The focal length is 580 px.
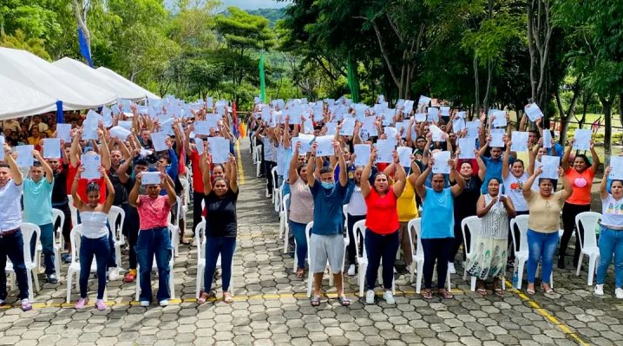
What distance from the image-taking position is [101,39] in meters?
33.8

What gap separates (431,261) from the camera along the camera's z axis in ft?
22.6

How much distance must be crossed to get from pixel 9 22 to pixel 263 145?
645 inches

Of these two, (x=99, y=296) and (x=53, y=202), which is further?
(x=53, y=202)

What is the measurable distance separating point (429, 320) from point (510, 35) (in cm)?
1038

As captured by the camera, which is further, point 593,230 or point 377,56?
point 377,56

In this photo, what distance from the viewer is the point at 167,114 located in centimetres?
1220

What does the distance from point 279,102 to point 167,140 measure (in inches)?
287

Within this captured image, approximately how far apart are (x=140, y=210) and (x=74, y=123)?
377 inches

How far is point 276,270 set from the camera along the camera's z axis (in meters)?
8.01

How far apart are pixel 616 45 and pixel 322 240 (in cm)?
620

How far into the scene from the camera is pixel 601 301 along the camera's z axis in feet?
22.6

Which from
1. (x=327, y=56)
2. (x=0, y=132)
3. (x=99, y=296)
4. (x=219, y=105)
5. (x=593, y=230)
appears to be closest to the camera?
(x=99, y=296)

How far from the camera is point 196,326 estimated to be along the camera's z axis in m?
6.16

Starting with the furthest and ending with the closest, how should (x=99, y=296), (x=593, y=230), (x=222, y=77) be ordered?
(x=222, y=77) → (x=593, y=230) → (x=99, y=296)

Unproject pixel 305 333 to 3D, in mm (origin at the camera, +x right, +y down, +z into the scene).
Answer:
(-59, 1681, 6017)

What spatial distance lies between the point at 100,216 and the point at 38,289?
1.52 meters

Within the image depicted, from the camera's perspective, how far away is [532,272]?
7.22 m

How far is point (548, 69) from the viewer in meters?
14.8

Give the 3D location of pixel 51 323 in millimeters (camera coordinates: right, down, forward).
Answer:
(-2809, 1632, 6188)

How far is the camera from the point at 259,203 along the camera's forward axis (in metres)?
12.6

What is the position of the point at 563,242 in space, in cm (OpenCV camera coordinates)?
(352, 97, 806)

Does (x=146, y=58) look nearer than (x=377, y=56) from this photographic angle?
No
